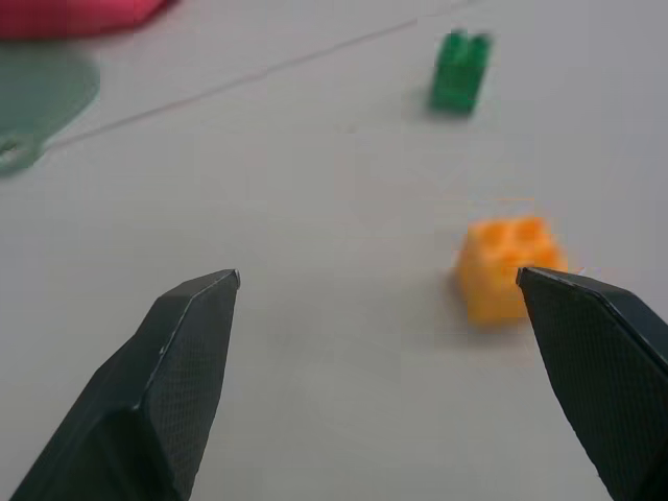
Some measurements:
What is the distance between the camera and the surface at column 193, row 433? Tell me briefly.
69 millimeters, roughly.
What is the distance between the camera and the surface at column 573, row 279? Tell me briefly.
85 millimeters, roughly.
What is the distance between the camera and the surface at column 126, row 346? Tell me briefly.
64 millimeters, roughly.
